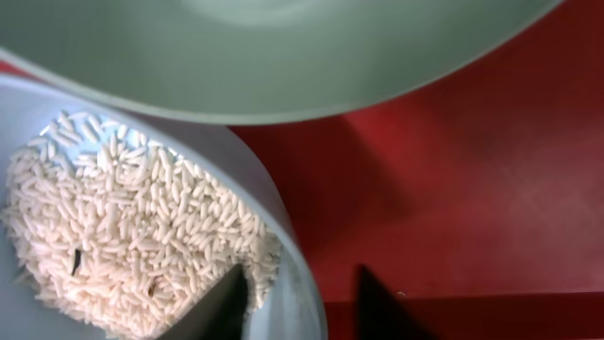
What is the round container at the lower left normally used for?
Holding food
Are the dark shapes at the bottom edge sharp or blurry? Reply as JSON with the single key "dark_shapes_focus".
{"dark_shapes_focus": "blurry"}
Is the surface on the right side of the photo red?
Yes, the surface on the right is red.
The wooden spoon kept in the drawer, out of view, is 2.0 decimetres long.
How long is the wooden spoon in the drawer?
The wooden spoon in the drawer is 2.0 decimetres long.
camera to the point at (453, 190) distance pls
11.1 centimetres.
